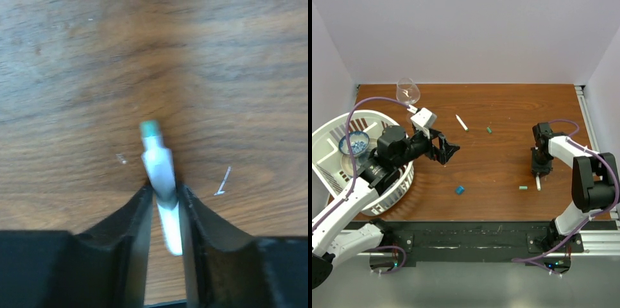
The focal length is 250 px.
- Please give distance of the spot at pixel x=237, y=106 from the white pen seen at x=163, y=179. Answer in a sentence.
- The distance is about 5.3 centimetres.
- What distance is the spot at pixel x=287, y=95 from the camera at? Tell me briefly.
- Roughly 11.5 centimetres.
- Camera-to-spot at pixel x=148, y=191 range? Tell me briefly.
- 13.5 centimetres from the camera.
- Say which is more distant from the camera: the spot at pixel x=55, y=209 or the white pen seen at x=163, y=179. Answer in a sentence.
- The spot at pixel x=55, y=209, it's more distant.
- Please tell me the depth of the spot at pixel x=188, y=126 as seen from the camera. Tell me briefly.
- 12.4 centimetres.
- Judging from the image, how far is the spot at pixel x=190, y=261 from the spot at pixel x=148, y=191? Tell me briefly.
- Approximately 4.8 centimetres.
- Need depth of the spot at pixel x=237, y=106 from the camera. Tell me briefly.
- About 11.8 centimetres.
